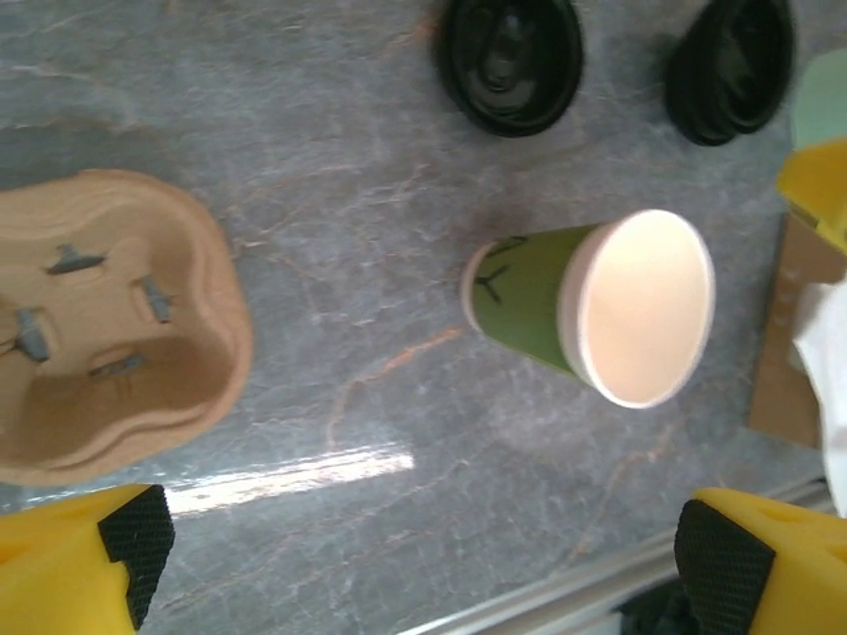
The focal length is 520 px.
vertical offset of the black lid at pixel (510,53) from the tool axis in the tool frame?
That's 8.0 cm up, gripper frame.
How far should I advance the hand so its fingertips are level with the brown cup carrier?
About 13.0 cm along the axis.
Tell me whether the brown cup carrier sits left of the fingers. Return a boolean.
True
